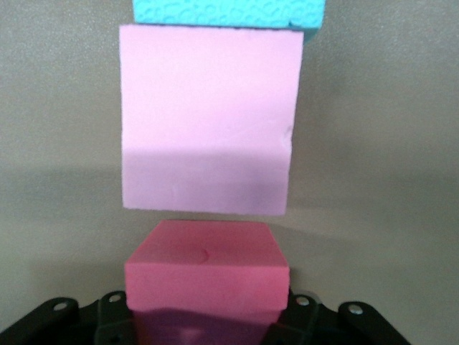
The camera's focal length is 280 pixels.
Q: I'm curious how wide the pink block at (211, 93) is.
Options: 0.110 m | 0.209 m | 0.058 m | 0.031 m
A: 0.058 m
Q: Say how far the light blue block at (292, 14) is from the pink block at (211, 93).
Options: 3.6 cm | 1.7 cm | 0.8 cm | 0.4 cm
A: 3.6 cm
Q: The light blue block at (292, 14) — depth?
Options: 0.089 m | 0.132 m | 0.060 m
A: 0.089 m
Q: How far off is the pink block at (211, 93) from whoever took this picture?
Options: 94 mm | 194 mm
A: 94 mm
